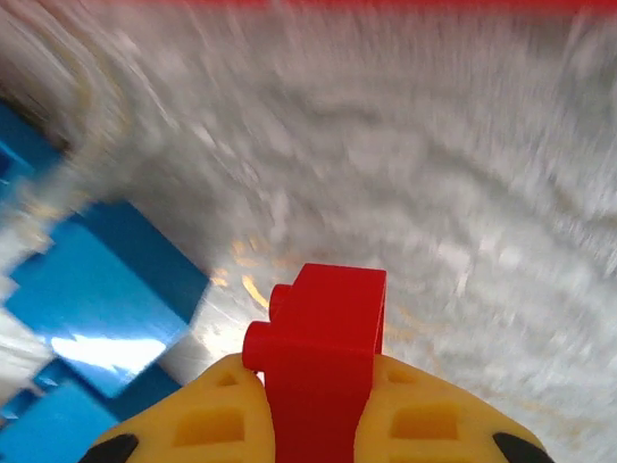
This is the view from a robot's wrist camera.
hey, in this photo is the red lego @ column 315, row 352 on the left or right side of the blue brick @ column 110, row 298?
right
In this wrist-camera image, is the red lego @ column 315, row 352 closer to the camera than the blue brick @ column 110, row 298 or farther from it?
closer
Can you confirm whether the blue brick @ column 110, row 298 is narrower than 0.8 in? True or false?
false
